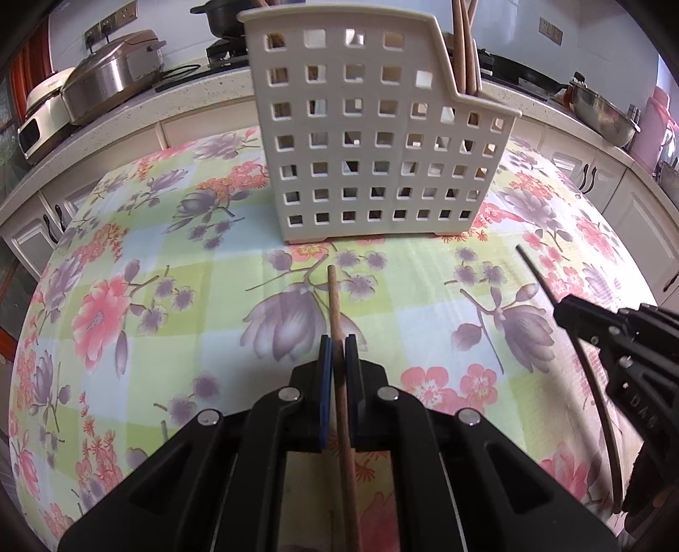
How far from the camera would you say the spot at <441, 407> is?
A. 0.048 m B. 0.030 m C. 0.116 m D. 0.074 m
C

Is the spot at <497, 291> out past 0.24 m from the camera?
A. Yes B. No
B

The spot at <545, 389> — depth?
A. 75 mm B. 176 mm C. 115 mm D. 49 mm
C

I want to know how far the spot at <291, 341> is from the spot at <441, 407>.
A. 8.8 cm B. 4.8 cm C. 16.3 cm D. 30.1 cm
A

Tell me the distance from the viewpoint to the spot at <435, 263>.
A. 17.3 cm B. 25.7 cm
A

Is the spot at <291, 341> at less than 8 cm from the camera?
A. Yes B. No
B

